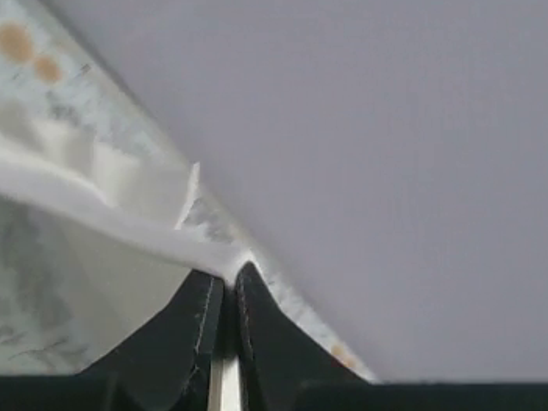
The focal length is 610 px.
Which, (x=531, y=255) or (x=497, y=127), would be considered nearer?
(x=497, y=127)

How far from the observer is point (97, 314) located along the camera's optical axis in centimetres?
59.9

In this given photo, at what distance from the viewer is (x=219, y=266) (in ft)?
0.437

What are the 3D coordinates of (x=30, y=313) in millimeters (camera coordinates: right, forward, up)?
(-222, 544, -98)

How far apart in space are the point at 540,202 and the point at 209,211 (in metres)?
0.369

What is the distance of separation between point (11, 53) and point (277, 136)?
0.942 ft

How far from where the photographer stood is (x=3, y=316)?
0.523 metres

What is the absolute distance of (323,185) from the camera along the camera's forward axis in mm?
717

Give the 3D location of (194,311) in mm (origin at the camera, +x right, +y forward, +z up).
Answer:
(-14, 104, -18)

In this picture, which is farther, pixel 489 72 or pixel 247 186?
pixel 247 186

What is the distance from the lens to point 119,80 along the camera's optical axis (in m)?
0.677

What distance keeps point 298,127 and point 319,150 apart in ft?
0.123

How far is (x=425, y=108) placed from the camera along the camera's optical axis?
592 mm

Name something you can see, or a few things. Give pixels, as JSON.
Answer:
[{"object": "cloth", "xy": [80, 180]}]

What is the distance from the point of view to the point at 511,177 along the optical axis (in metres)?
0.625

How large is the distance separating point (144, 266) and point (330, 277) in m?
0.291

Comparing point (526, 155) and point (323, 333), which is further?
point (323, 333)

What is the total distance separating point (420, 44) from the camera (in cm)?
54.0
